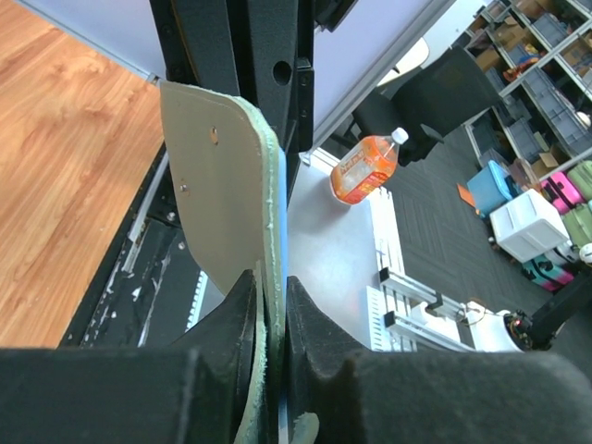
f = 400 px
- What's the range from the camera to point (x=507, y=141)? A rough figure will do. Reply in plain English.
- In this image, the depth of point (x=507, y=141) is roughly 4.6 metres.
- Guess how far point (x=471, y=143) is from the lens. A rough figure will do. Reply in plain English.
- Measured from the camera, point (x=471, y=143) is 4.9 metres away.
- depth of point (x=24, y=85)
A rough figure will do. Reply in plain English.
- The estimated depth of point (x=24, y=85) from the camera is 0.6 metres.
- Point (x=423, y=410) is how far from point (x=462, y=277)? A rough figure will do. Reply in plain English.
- A string stretched from point (x=462, y=277) to point (x=423, y=410) would measure 3.1 metres.
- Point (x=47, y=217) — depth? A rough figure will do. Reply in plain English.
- From where the picture was taken, point (x=47, y=217) is about 0.5 metres away.
